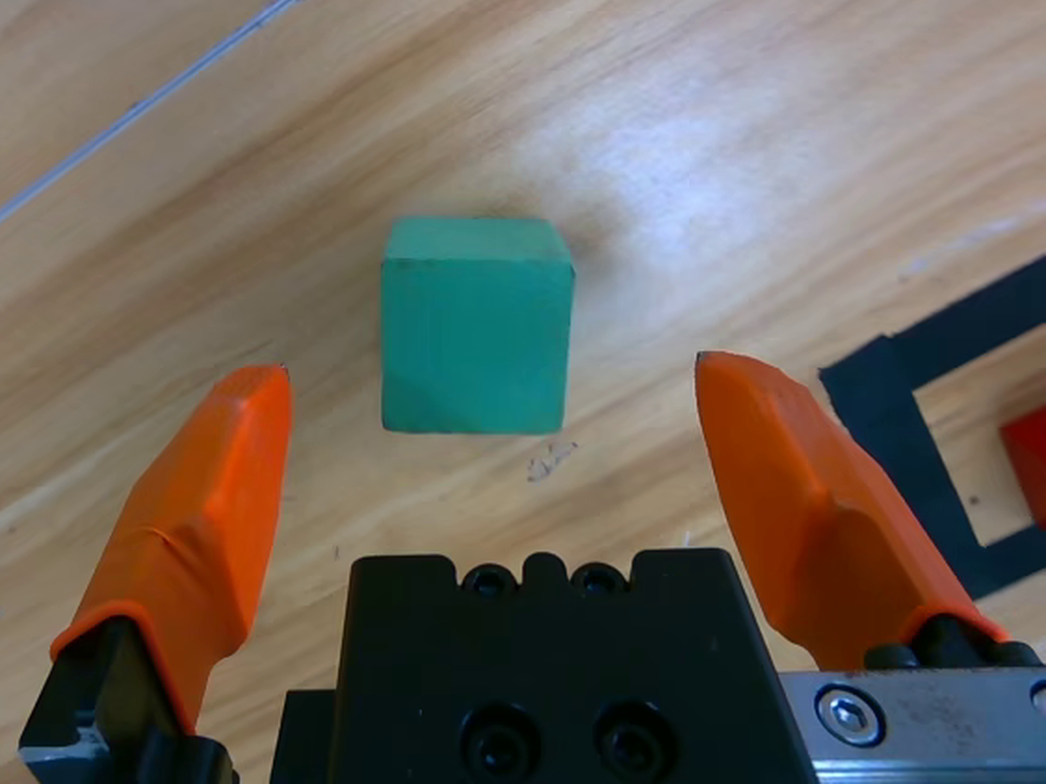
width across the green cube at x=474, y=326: 4cm
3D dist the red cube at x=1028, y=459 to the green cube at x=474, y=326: 17cm
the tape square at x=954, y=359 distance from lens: 20cm
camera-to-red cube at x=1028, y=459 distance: 20cm
